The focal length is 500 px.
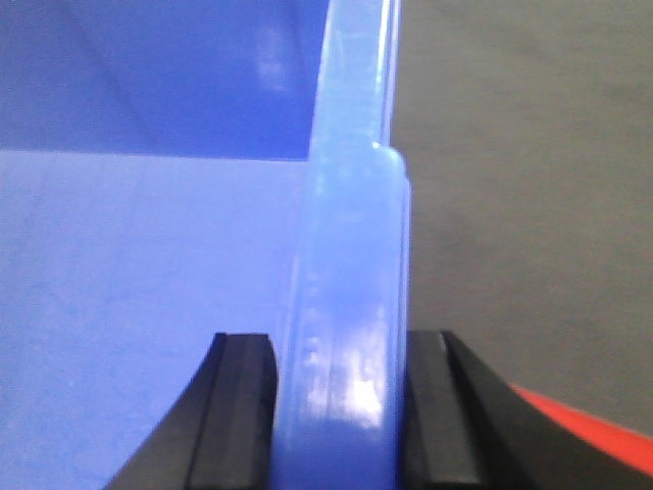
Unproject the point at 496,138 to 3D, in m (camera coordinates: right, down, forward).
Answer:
(0.213, -0.113, 0.633)

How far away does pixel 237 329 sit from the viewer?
0.893 feet

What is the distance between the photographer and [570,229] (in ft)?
1.780

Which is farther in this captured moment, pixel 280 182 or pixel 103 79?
pixel 280 182

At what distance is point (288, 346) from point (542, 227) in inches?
20.37

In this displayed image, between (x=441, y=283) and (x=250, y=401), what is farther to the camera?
(x=441, y=283)

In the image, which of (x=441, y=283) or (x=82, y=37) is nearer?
(x=82, y=37)

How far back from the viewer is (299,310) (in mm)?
95

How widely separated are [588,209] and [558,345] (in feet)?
0.558

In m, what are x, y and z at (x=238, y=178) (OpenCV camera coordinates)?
(-0.054, -0.031, 0.314)

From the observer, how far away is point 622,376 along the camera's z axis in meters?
0.454

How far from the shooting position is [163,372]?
26.8 centimetres

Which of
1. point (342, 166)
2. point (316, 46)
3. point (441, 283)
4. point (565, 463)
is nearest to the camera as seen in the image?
point (565, 463)

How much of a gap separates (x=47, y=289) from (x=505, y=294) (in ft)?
1.321

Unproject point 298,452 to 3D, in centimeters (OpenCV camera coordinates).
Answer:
(-0.5, 3.7, 8.5)

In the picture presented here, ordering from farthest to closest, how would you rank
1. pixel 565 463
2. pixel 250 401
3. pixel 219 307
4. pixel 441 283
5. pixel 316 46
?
pixel 441 283
pixel 219 307
pixel 316 46
pixel 250 401
pixel 565 463

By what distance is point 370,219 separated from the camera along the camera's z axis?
4.01 inches

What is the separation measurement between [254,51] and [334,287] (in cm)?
17.3

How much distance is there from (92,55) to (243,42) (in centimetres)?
7.5

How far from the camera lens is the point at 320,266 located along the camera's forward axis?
3.85 inches

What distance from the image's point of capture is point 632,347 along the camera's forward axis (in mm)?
465

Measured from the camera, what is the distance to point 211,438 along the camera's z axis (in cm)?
7.9

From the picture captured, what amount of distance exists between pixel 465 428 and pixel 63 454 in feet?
0.808
